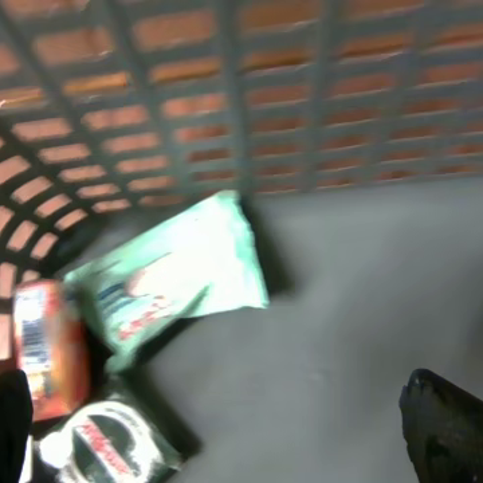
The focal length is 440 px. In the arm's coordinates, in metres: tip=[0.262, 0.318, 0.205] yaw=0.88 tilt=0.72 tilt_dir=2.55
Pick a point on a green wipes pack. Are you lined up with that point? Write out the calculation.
Green wipes pack: at (184, 273)
Spot straight below the gripper: (236, 372)
Error right in the picture ~ -0.029 m
Error up in the picture ~ 0.057 m
Picture right, in the arm's axes = (cos(yaw), sin(yaw)) = (cos(0.88), sin(0.88)) = (0.637, 0.771)
Picture up, in the arm's axes = (-sin(yaw), cos(yaw)) = (-0.771, 0.637)
Move = error right * picture right + error up * picture up = -0.029 * (0.637, 0.771) + 0.057 * (-0.771, 0.637) = (-0.062, 0.014) m
Target = tip + move = (0.262, 0.318) + (-0.062, 0.014) = (0.200, 0.332) m
Distance to move = sqrt((-0.062)**2 + 0.014**2) = 0.064 m
Lined up (within 0.02 m)? 0.064 >= 0.02, so no
